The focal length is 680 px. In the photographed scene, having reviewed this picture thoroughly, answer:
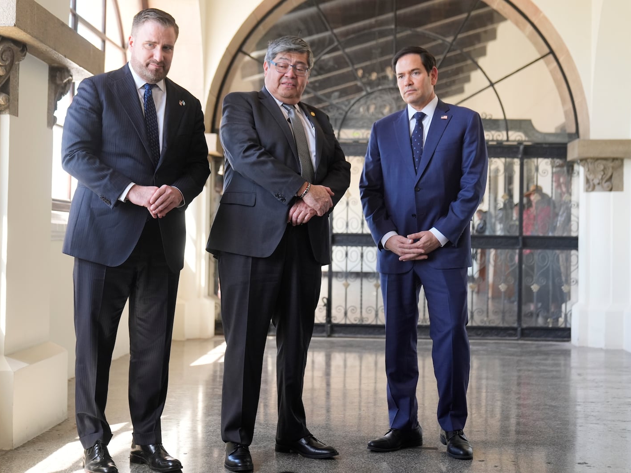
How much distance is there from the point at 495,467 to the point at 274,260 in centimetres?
139

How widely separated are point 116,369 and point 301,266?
9.66 feet

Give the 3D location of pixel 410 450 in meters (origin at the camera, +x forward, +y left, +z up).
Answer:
(3.33, -0.47, -1.05)

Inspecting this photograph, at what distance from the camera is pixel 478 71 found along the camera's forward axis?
773 centimetres

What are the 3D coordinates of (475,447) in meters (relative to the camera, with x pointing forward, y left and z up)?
(3.45, -0.82, -1.08)

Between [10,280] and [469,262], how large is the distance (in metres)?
2.30

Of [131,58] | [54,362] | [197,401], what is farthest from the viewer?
[197,401]

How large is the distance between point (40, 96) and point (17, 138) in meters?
0.35

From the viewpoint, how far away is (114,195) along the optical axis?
276 centimetres

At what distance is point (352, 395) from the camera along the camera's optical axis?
15.4 ft

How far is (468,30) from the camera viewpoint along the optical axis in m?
7.85

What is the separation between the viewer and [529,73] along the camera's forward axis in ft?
25.6

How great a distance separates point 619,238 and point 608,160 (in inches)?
33.4

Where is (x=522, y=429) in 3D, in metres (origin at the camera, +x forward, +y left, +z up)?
(3.79, -1.17, -1.09)

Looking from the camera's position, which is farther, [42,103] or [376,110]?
[376,110]

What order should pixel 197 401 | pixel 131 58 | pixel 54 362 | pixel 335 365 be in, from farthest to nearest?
pixel 335 365, pixel 197 401, pixel 54 362, pixel 131 58

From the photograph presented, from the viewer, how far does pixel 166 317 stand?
3028 mm

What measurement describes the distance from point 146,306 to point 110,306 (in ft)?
0.52

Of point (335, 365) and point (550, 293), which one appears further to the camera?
point (550, 293)

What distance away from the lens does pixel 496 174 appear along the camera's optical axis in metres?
7.76

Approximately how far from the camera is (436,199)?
11.0 feet

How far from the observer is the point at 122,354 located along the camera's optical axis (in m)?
6.08

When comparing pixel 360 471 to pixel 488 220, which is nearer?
pixel 360 471
